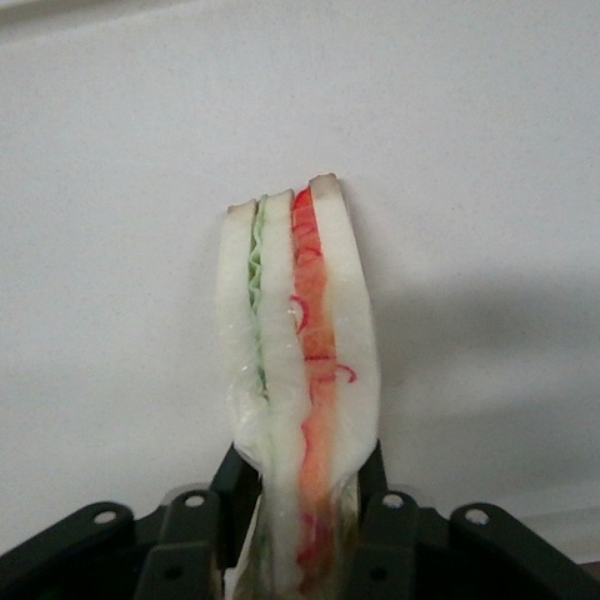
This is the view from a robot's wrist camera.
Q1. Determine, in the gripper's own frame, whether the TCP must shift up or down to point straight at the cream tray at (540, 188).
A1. Up.

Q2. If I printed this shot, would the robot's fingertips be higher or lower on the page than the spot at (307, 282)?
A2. Lower.

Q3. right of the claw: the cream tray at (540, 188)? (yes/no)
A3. Yes.

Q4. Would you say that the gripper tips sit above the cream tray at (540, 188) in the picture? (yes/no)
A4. No.

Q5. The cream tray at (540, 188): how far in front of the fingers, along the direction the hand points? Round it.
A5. 0.05 m.

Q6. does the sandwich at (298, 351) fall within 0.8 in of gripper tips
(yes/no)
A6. No.

